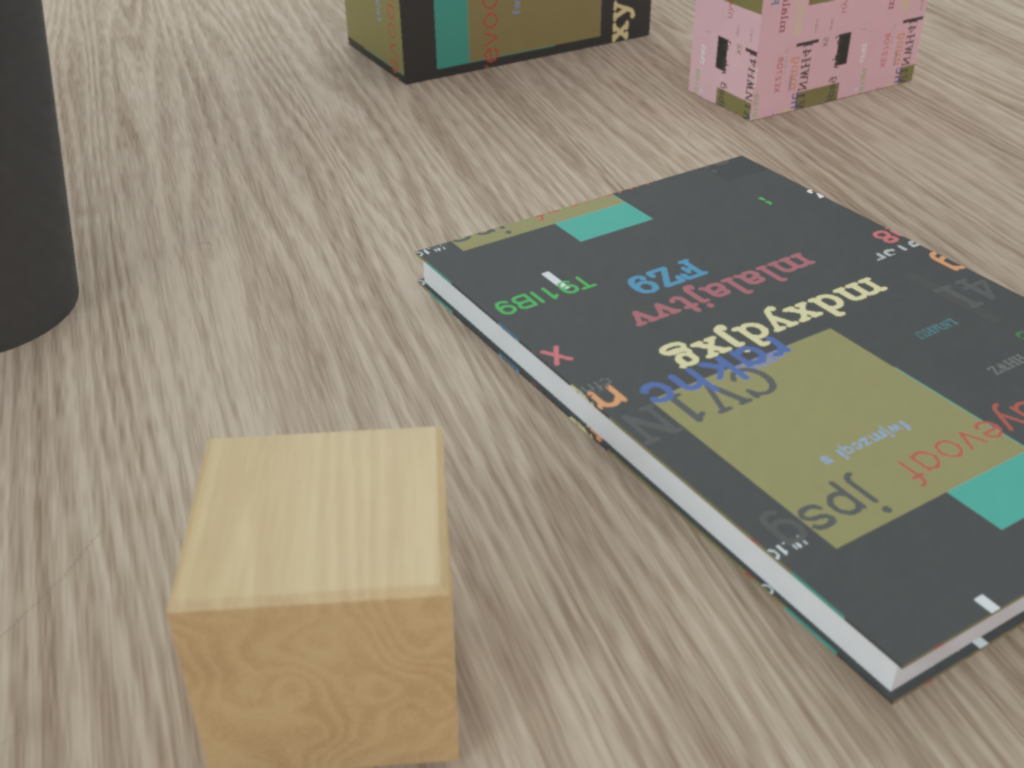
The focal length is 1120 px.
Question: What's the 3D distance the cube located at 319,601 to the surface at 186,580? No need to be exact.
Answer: Somewhere around 22 millimetres.

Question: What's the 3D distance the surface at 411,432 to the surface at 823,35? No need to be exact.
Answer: Somewhere around 312 millimetres.

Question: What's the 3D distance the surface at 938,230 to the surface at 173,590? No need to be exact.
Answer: Somewhere around 287 millimetres.

